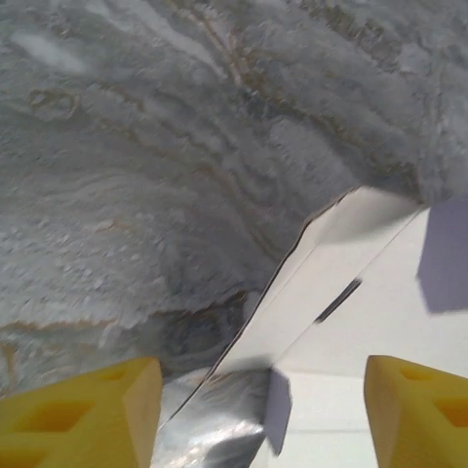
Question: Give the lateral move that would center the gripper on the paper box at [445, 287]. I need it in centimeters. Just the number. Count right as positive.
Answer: 6.5

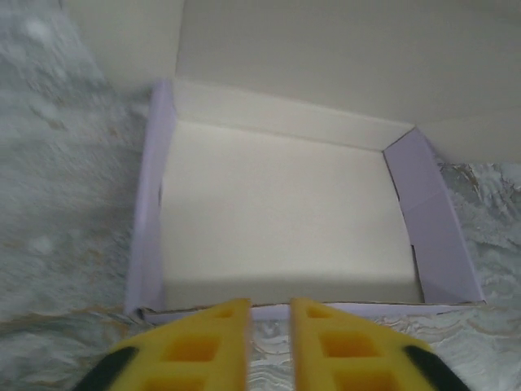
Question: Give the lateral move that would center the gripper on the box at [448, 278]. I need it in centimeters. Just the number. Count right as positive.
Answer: 12.4

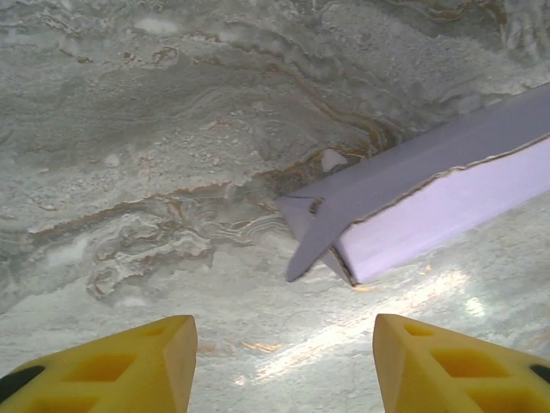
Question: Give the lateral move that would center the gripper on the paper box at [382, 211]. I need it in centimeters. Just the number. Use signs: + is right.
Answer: 3.9

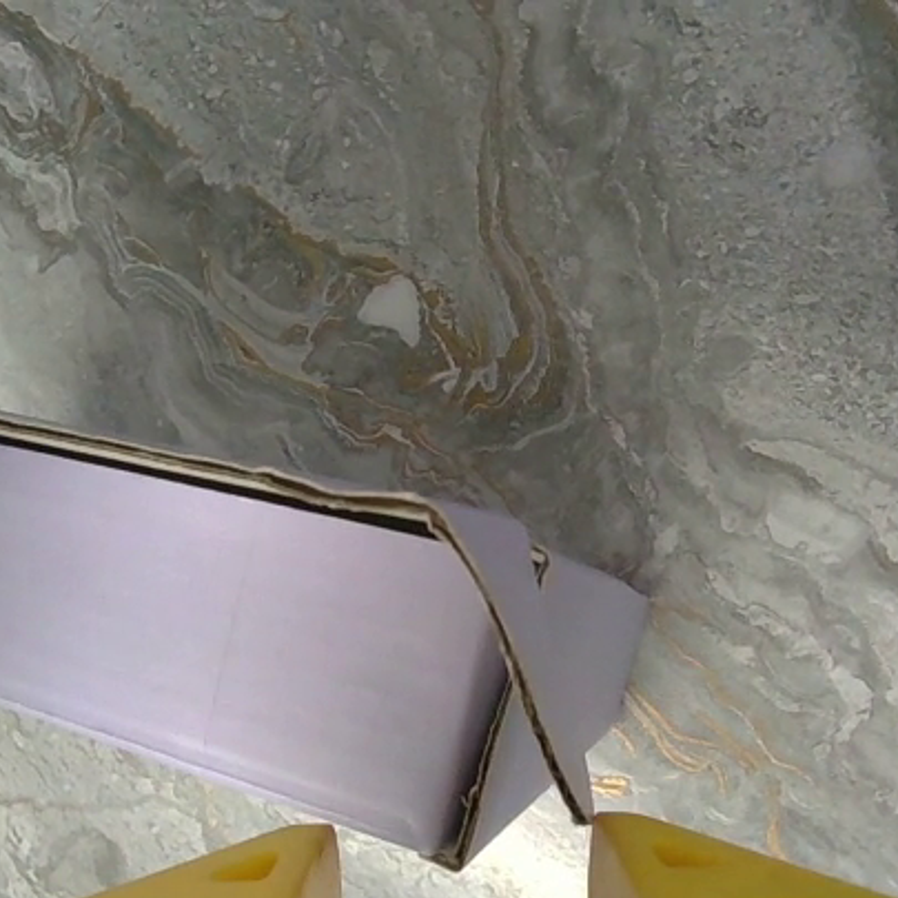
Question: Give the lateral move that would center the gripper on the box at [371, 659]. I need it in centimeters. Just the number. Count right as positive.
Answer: -1.2

